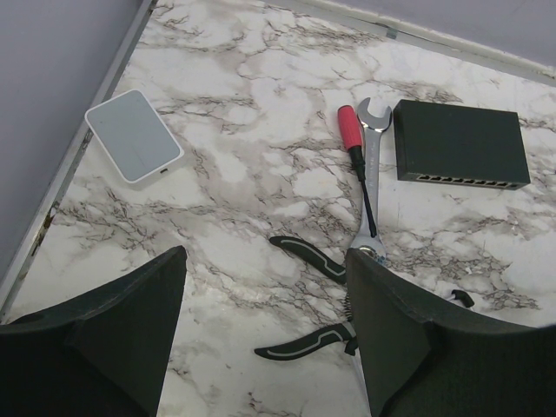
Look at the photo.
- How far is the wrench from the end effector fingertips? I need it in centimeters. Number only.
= 33.0
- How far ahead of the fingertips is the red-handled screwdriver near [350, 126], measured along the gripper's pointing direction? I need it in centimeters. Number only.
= 26.3
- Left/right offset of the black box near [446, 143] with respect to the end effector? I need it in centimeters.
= right 20.8
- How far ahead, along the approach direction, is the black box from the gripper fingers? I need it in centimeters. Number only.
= 24.6
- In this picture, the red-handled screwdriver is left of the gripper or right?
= right
